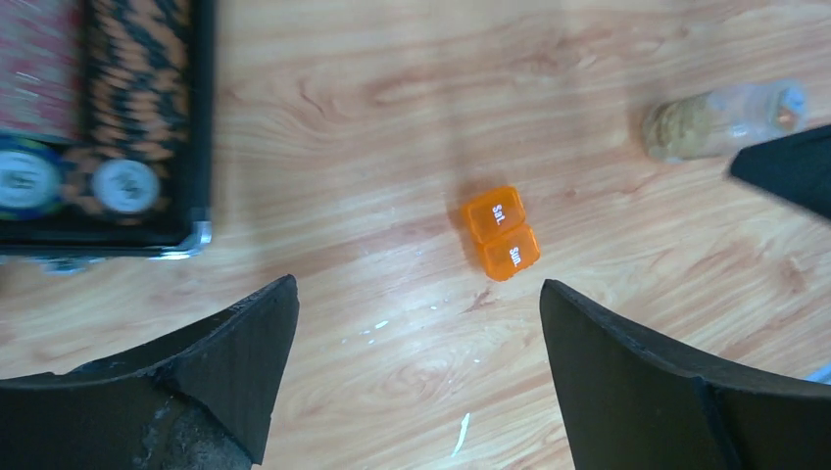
Does the orange pill box near <494, 211> fit in 2 centimetres of space side to side? Yes or no? Answer: no
Give the depth of the bottle relative to the camera. Answer: 30.4 centimetres
Longest visible extent of the orange pill box near <494, 211>? Answer: 5.9 centimetres
I want to know how far the orange pill box near <494, 211> is from the bottle near <702, 126>. Answer: 16.8 centimetres
